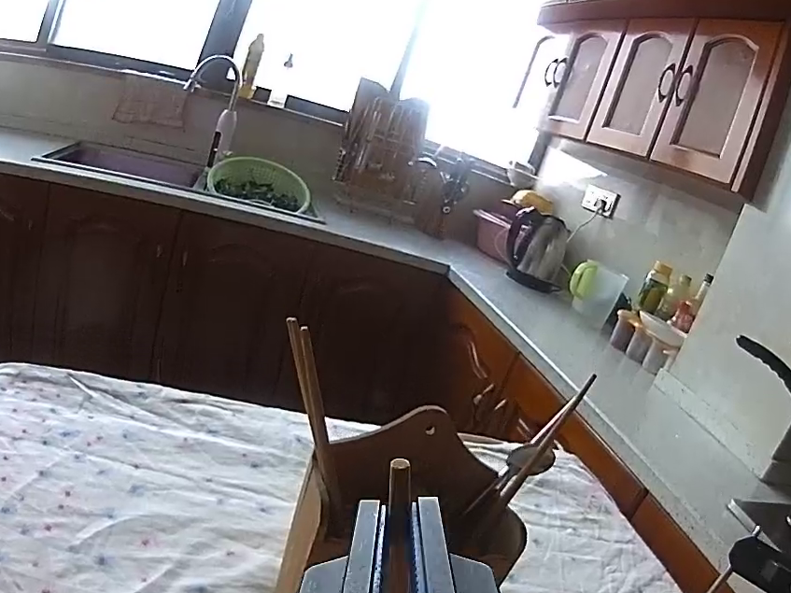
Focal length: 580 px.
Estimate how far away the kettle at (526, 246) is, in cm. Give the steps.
Actual span ≈ 17.9 cm
Edge pixels: (506, 242), (564, 254)
Span in pixels = √((564 − 506)² + (254 − 242)²) = 59 px
Depth = focal length × actual span ÷ span in pixels = 580 × 17.9 ÷ 59 = 176.0 cm
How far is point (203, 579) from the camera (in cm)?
40.9
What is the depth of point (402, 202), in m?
1.822
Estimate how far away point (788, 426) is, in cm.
84.8
